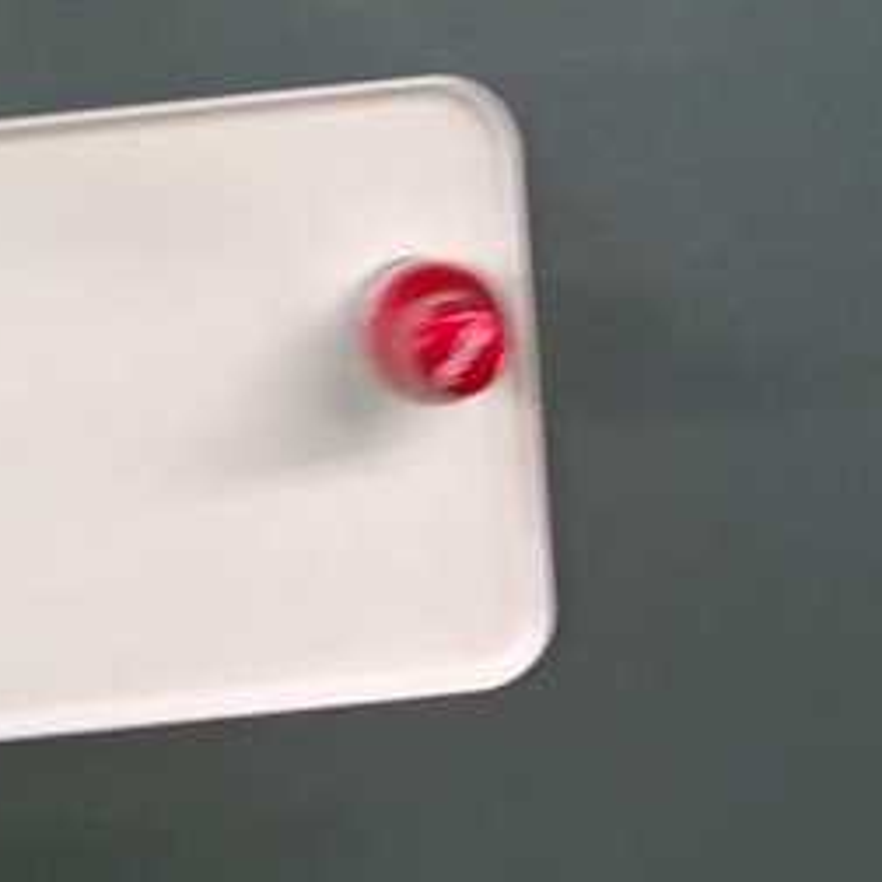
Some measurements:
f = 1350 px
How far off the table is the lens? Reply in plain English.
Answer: The lens's height over the table is 0.589 metres.
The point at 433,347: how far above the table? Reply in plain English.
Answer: Measured up from the table, the point at 433,347 is at 0.151 metres.
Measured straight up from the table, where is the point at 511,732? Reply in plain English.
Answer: Relative to the table, the height of the point at 511,732 is 0.000 metres.
